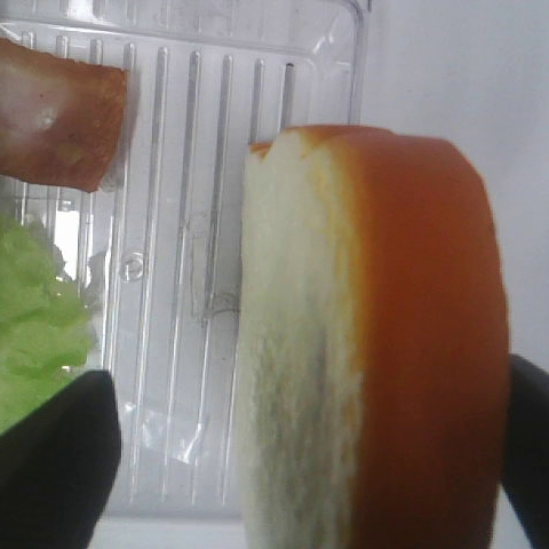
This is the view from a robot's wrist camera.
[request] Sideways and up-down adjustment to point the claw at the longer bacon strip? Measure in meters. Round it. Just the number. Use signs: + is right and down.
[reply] [-0.08, -0.05]
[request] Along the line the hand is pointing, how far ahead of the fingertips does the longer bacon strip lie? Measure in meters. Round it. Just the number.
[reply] 0.09
